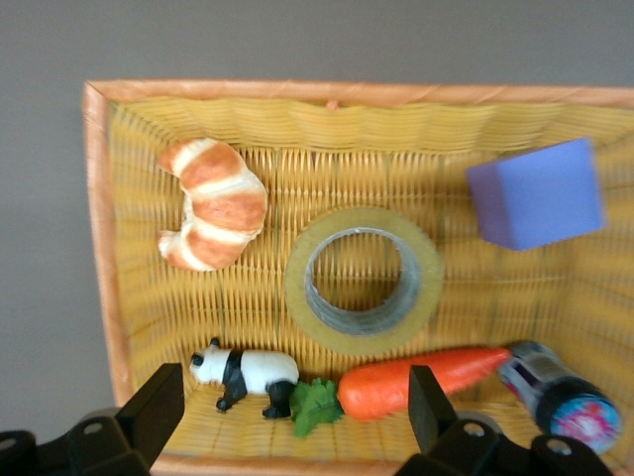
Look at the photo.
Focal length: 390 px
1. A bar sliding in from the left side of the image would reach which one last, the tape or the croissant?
the tape
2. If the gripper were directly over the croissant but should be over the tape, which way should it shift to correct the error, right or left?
right
